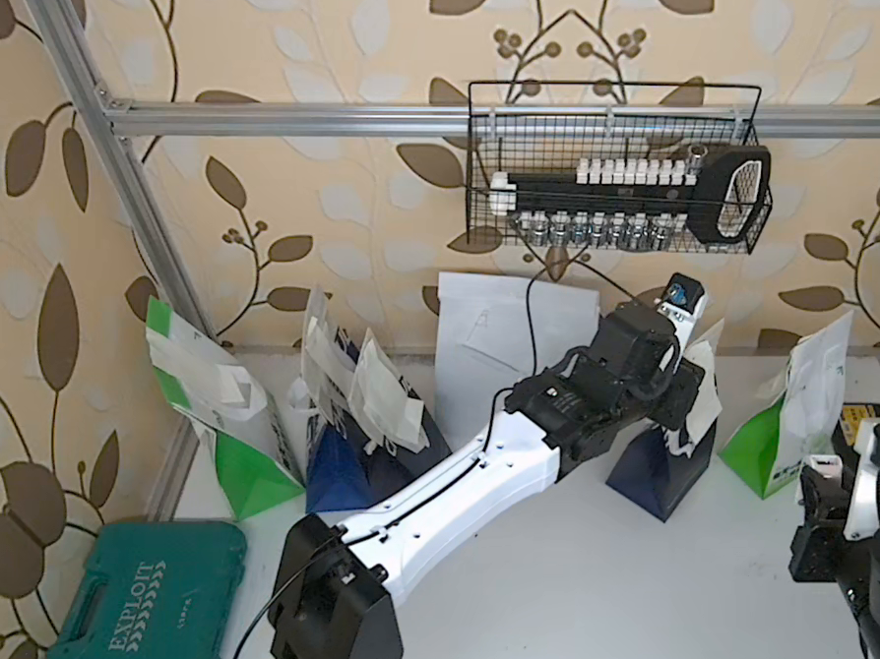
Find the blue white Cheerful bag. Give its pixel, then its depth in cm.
(329, 350), 94.7 cm
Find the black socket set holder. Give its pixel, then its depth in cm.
(715, 192), 84.8 cm
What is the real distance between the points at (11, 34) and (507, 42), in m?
0.555
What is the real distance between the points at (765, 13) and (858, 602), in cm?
69.5
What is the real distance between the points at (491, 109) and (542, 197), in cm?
15.7
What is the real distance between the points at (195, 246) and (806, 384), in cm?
90.6
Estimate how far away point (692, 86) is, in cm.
91.9
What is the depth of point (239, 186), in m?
1.034
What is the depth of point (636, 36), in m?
0.874
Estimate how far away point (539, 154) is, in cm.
96.6
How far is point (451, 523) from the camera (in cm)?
53.2
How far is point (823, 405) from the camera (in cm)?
96.4
